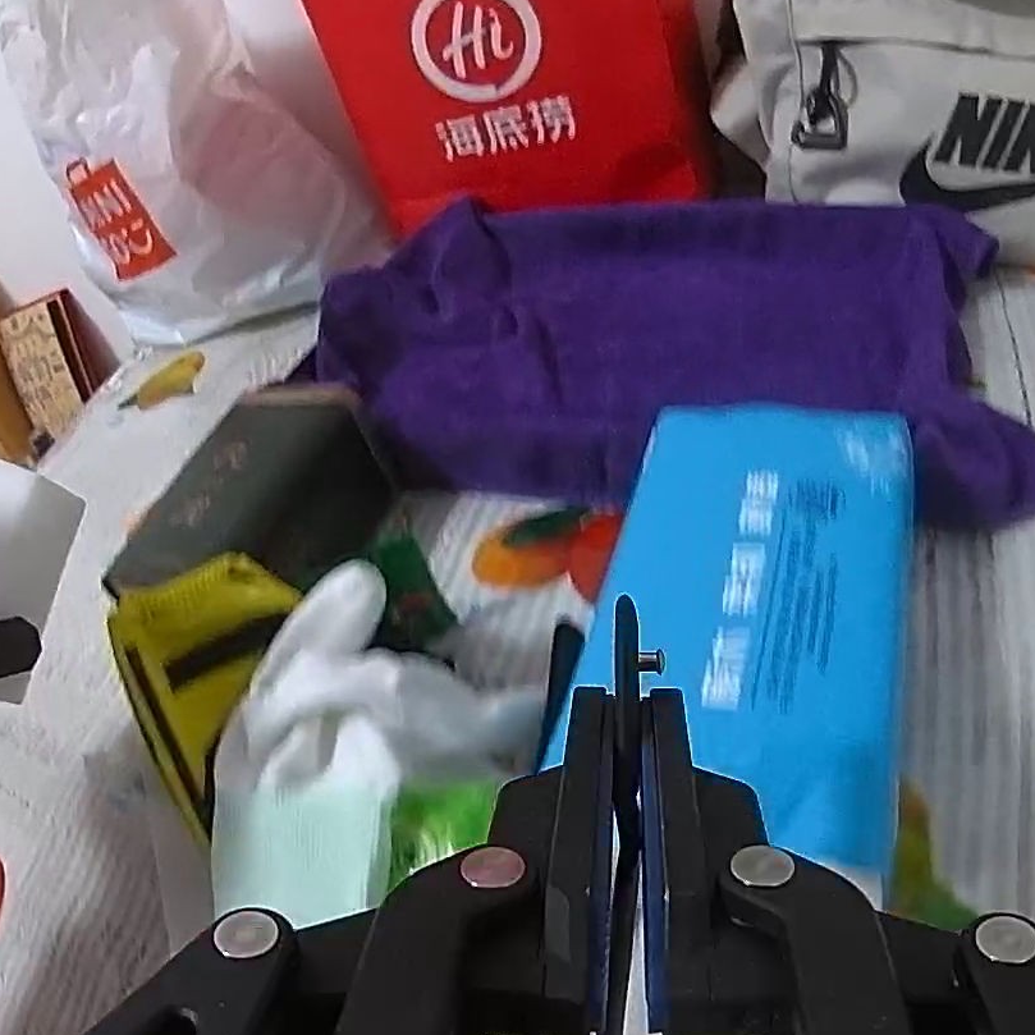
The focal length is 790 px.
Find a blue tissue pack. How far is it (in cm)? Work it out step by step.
Position in the image: (763, 548)
Edges: (591, 631), (903, 652)
Size in the image = sqrt((903 - 591)^2 + (652 - 631)^2) = 313 px
Physical size ≈ 8.5 cm
Depth = focal length * physical size / size in the image = 790 * 8.5 / 313 = 21.5 cm
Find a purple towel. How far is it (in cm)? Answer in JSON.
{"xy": [514, 352], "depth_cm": 41.4}
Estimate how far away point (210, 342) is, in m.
0.55
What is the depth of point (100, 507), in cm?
42.6
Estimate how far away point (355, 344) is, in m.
0.43
